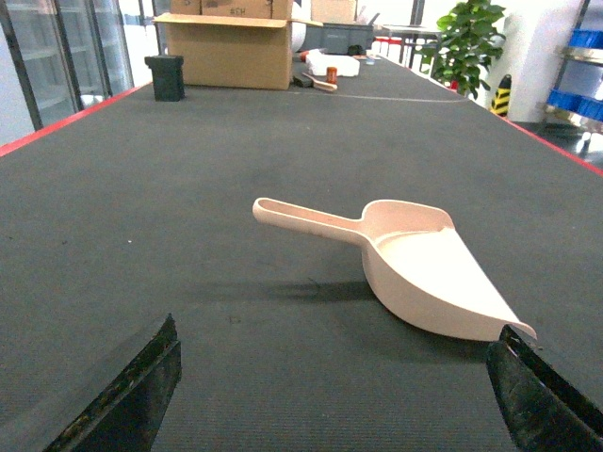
> Quick one: is the tray at (414, 263) leftward of the tool tip?
no
> Along the tool's pointing axis, how far past the tip is the tray at (414, 263)?
32.0 cm more.
